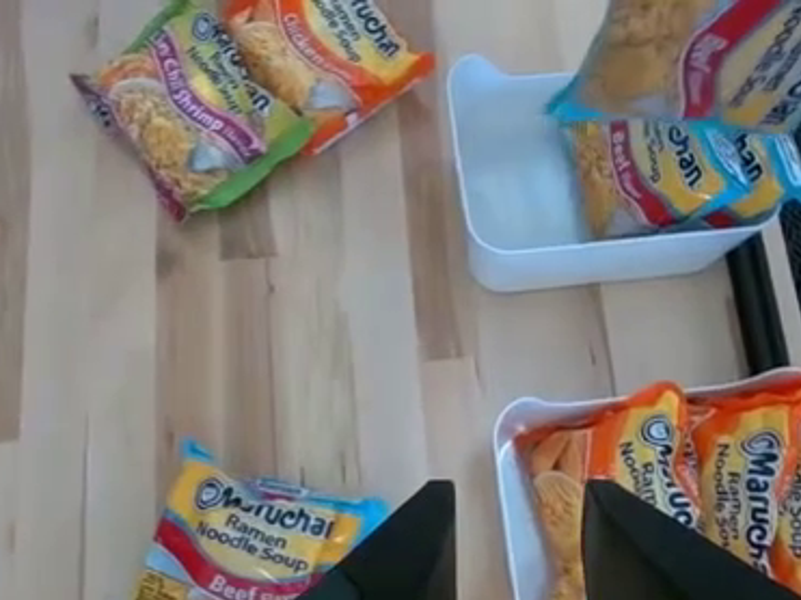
- Sideways direction to move the gripper toward the orange packet at pixel (745, 439)?
- Right.
- Looking at this photo, which direction (right or left) should the gripper shift to avoid the green packet at pixel (210, 130)?
- Right.
- To place the green packet at pixel (210, 130) at the orange packet at pixel (745, 439), would a person move it down or up in the picture?
- Down.
